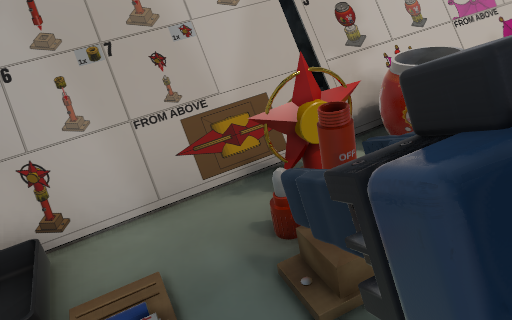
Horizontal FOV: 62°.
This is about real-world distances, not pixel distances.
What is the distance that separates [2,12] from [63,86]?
0.093m

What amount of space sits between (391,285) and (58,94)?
1.306 feet

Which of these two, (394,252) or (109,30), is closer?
(394,252)

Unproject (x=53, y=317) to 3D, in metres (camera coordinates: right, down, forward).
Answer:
(-0.155, 0.120, 0.323)

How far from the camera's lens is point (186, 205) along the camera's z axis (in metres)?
0.436

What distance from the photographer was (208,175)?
45.0 centimetres

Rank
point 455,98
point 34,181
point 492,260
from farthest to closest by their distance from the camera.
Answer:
point 34,181 > point 455,98 > point 492,260

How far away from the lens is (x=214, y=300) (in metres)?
0.307

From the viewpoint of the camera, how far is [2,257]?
36.7 cm

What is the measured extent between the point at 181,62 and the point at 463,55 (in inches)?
15.17

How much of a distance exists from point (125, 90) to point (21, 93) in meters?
0.097

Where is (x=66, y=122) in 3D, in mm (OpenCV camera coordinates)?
(-188, -37, 421)

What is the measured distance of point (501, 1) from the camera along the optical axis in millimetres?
597

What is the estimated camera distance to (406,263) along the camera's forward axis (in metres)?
0.104

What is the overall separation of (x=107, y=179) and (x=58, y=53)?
13.8 centimetres

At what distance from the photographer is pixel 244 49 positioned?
48.2cm

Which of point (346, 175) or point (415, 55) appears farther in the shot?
point (415, 55)

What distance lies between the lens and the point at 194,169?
447mm

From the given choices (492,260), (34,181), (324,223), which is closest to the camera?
(492,260)

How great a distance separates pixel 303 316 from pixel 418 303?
187 mm

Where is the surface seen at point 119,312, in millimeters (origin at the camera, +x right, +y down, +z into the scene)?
(-98, 109, 303)

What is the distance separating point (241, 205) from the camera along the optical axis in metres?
0.416
